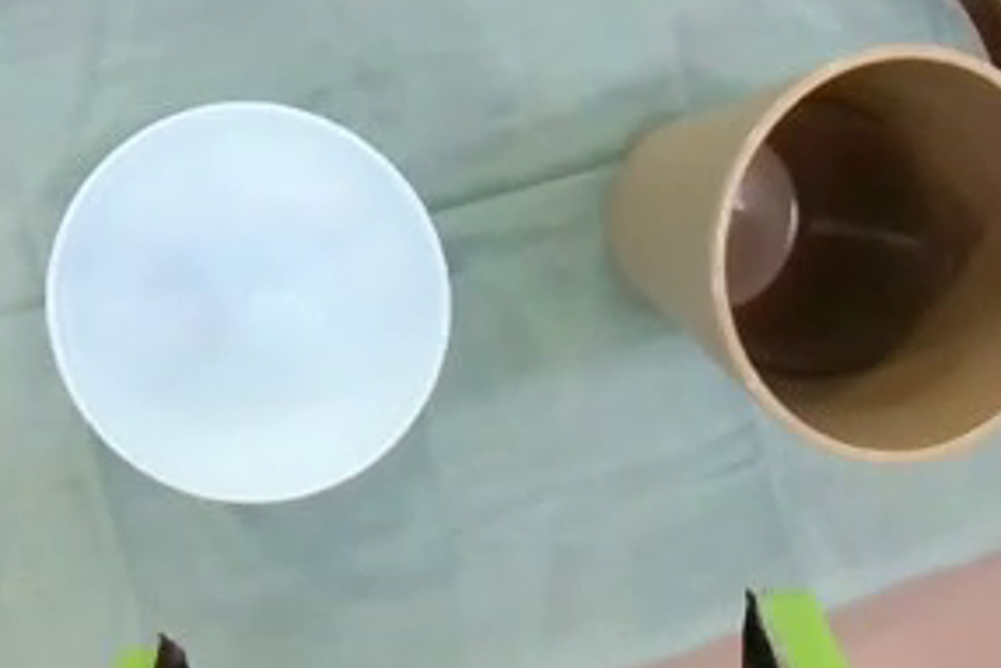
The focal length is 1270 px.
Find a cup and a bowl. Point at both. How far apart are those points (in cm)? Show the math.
Cup: pixel (803, 232), depth: about 40.4 cm
Bowl: pixel (250, 271), depth: about 37.2 cm
Difference across the image: about 17.8 cm
Depth difference = 40.4 - 37.2 = 3.2 cm
Total distance = sqrt(difference across the image^2 + depth difference^2) = sqrt(17.8^2 + 3.2^2) = 18.1 cm
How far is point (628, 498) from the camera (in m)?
0.41
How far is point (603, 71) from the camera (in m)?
0.40
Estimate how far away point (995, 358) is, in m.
0.27
